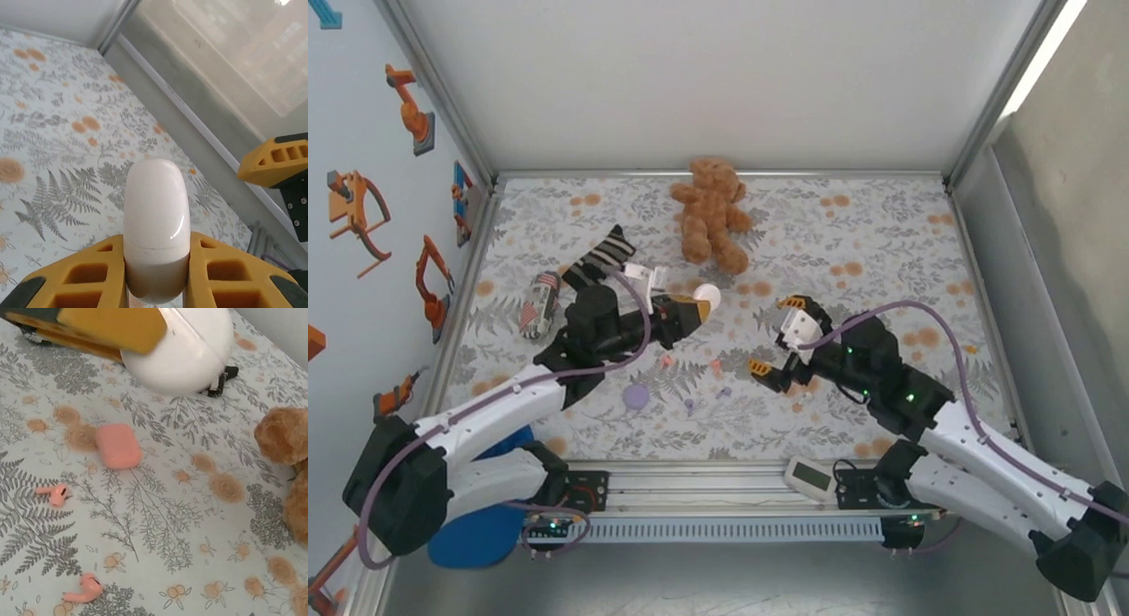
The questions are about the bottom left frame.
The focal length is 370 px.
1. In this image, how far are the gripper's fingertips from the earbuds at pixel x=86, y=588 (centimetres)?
22.6
